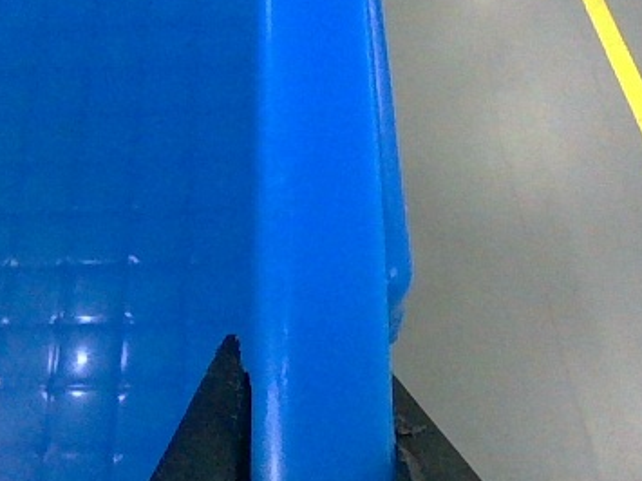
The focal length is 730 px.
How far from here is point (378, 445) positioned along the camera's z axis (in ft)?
0.26

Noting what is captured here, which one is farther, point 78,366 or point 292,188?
point 78,366

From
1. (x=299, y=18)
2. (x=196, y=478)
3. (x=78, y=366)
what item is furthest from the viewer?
(x=78, y=366)

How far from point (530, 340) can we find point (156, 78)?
3.532 feet

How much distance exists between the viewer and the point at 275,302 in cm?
8.6

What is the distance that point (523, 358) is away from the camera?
1.24 meters

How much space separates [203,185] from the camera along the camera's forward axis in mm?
270

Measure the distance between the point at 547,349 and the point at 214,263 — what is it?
1076mm

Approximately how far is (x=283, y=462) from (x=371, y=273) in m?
0.03

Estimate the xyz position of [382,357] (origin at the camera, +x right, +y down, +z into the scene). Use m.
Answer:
(0.007, 0.013, 0.085)

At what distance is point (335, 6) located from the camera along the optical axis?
10.2cm

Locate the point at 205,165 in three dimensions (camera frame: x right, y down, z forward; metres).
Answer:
(-0.044, -0.029, 0.272)

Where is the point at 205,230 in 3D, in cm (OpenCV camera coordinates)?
(-4.3, -0.4, 26.5)

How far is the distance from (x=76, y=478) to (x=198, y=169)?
0.381ft

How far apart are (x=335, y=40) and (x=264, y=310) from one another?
3.9 centimetres

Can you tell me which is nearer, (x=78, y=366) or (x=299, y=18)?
(x=299, y=18)

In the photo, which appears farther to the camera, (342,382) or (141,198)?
(141,198)

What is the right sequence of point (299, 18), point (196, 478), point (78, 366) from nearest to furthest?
point (196, 478) < point (299, 18) < point (78, 366)

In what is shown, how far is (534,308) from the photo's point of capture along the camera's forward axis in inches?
50.20

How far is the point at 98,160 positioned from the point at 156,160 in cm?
2.2

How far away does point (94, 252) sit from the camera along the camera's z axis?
9.98 inches

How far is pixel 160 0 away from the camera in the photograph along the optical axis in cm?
29.0

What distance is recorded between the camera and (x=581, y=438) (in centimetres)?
120.9
